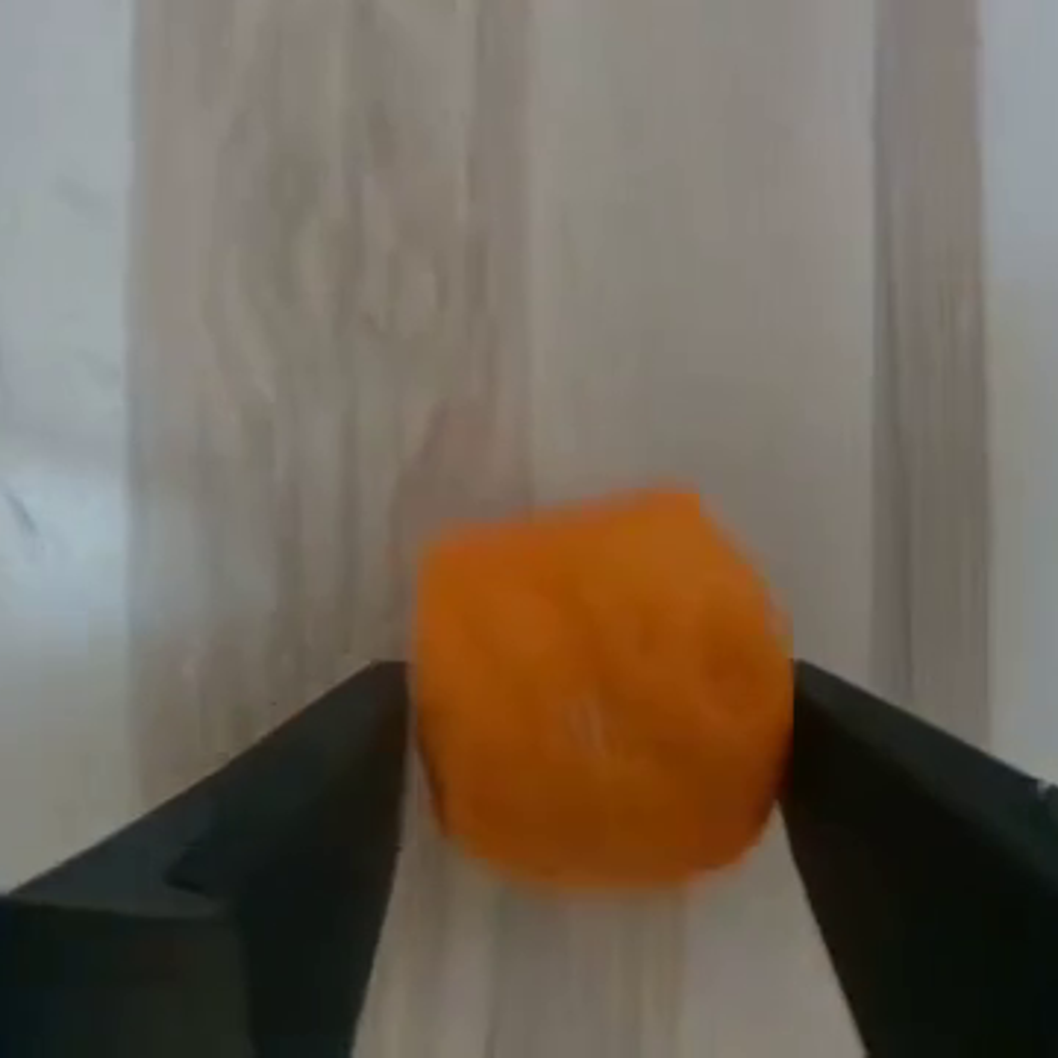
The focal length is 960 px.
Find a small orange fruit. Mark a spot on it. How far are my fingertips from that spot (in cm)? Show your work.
Where the fingertips would meet: at (605, 705), depth ≈ 11.0 cm
Small orange fruit: at (598, 689), depth ≈ 9.1 cm
Forward = object depth − fingertip depth = 9.1 − 11.0 = -1.9 cm
Right of the fingertips ≈ -0.2 cm
Down from the fingertips ≈ -0.5 cm
Distance = √(forward² + right² + down²) = √((-1.9)² + (-0.2)² + (-0.5)²) = 2.0 cm
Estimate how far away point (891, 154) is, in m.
0.123
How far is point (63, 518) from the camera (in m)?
0.110
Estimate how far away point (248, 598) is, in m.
0.113
